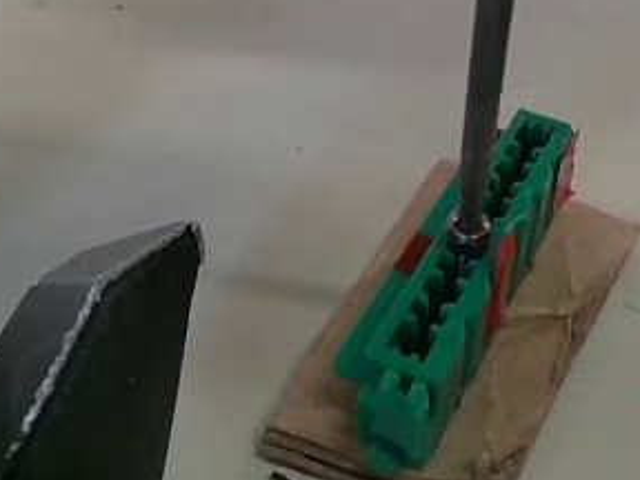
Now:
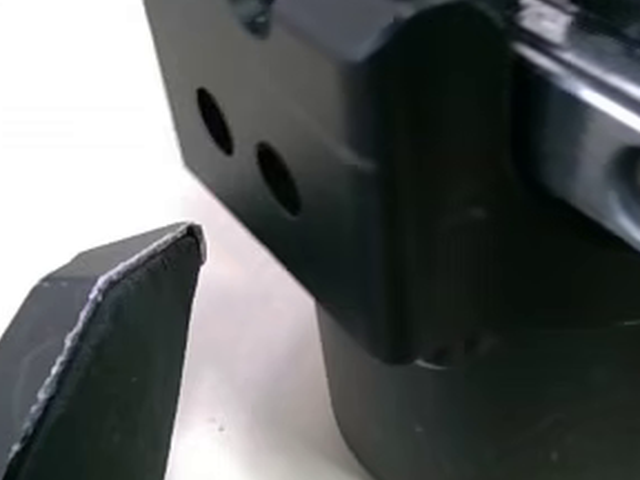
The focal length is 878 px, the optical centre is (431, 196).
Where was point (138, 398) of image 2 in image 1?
on the gripper
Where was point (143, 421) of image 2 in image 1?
on the gripper
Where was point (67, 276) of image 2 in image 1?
on the gripper
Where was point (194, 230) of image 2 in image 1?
on the gripper
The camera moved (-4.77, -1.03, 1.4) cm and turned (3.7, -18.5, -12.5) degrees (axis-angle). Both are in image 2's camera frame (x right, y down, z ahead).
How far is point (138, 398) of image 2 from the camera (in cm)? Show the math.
In image 1: it moves with the camera, so can't triangulate
Depth by eye ≈ 7.8 cm
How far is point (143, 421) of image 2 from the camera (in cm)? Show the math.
In image 1: it moves with the camera, so can't triangulate
Depth by eye ≈ 7.9 cm
